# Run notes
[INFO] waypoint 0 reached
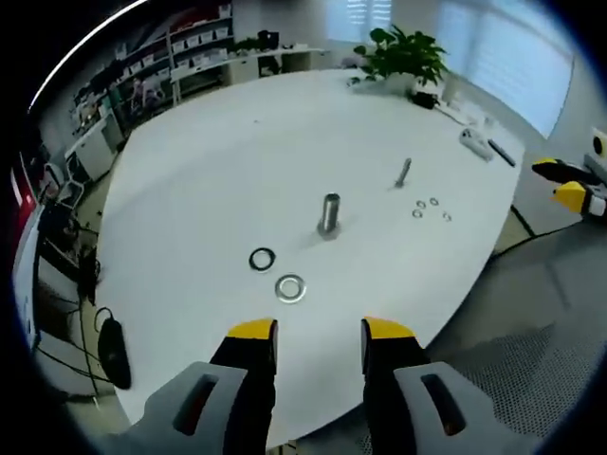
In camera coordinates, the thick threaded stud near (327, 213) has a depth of 24.4 centimetres.
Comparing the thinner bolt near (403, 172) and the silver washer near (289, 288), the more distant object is the thinner bolt.
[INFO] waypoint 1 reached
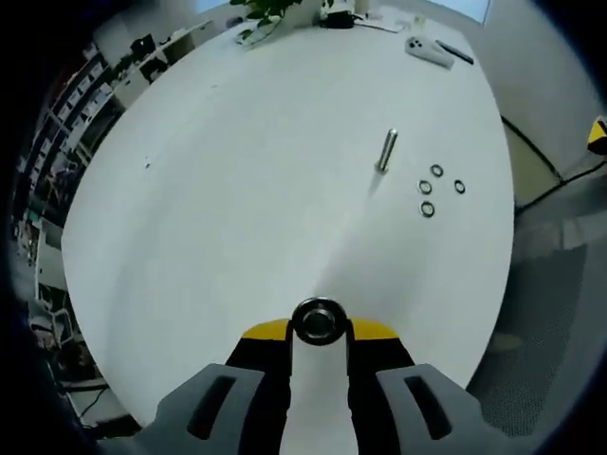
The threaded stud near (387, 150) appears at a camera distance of 18.2 centimetres.
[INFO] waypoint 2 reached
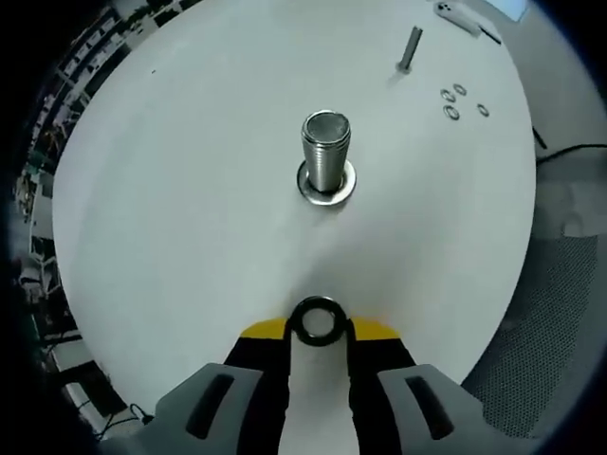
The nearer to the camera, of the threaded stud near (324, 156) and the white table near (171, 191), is the threaded stud.
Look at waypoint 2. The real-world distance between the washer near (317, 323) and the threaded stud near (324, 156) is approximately 10.4 centimetres.
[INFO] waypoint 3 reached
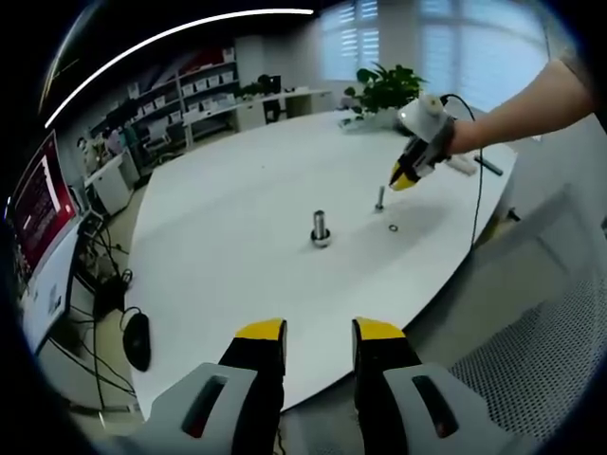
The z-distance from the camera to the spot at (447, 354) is 19.9 centimetres.
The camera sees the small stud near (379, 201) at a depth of 42.0 centimetres.
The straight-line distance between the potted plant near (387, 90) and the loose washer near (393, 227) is 74.1 centimetres.
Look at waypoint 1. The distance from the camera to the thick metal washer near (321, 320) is 12.1 centimetres.
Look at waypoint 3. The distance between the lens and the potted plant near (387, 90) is 71.7 centimetres.
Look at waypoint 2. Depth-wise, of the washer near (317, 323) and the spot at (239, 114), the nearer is the washer near (317, 323).
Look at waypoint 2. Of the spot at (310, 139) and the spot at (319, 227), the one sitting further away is the spot at (319, 227).
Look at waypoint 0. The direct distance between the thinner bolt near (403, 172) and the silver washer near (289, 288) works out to 26.3 centimetres.
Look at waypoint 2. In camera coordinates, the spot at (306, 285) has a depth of 12.9 centimetres.
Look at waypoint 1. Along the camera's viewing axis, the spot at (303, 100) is 26.7 centimetres out.
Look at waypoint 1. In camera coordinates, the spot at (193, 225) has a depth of 21.7 centimetres.
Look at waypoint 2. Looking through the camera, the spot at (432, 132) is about 14.0 centimetres away.
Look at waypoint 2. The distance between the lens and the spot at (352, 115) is 14.4 centimetres.
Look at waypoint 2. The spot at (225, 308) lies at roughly 12.9 centimetres from the camera.
